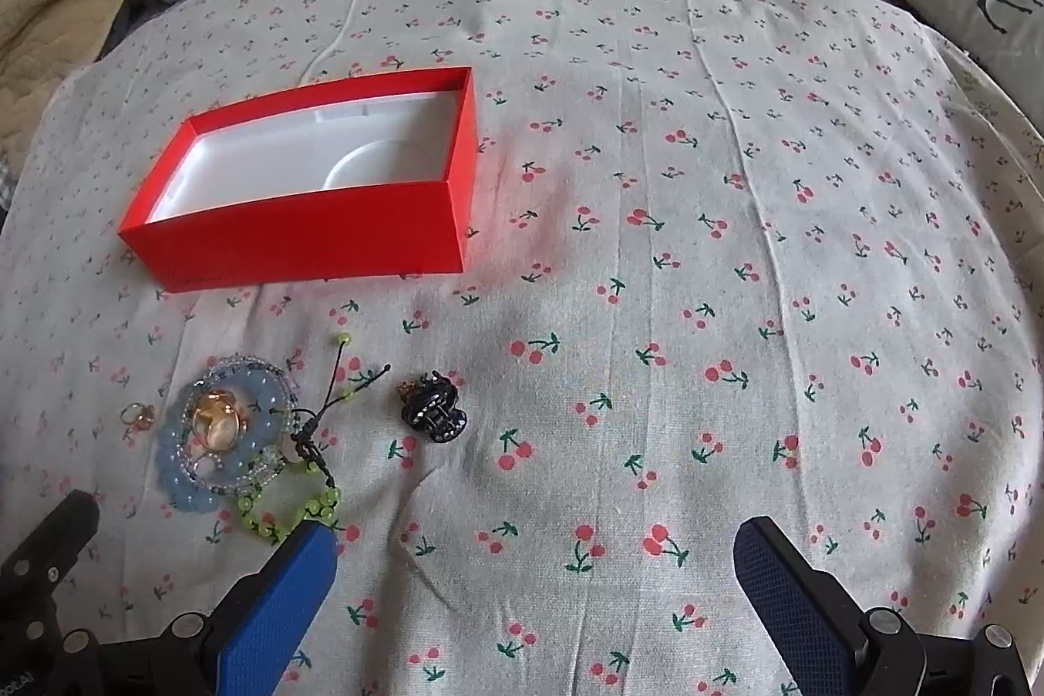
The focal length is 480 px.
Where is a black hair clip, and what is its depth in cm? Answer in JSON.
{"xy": [429, 398], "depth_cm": 17.6}
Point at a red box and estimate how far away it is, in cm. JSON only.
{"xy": [391, 207], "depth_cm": 16.8}
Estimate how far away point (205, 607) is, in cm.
14.2
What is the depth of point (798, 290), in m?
0.20
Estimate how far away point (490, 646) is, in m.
0.14
